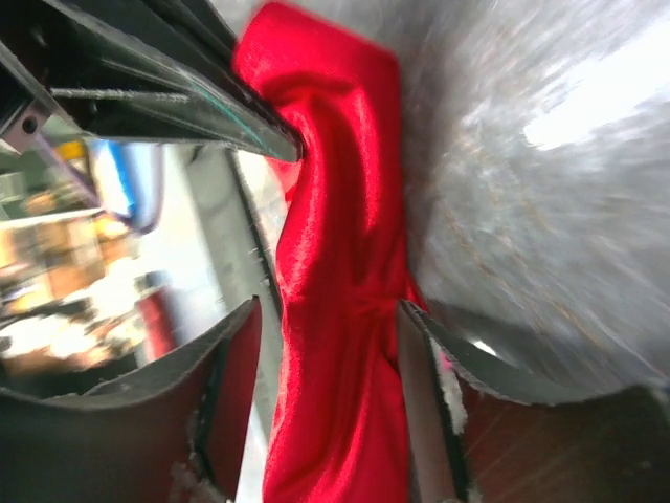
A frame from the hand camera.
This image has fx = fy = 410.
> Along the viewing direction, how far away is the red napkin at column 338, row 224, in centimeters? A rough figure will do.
Around 14 cm
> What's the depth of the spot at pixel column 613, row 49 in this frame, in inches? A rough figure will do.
Around 3 in
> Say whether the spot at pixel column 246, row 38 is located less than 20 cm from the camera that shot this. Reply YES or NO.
YES
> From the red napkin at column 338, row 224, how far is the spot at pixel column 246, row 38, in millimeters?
Around 64 mm
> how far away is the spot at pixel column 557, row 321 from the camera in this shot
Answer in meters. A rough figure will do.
Around 0.11 m
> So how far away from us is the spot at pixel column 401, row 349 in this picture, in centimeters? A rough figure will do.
Around 14 cm
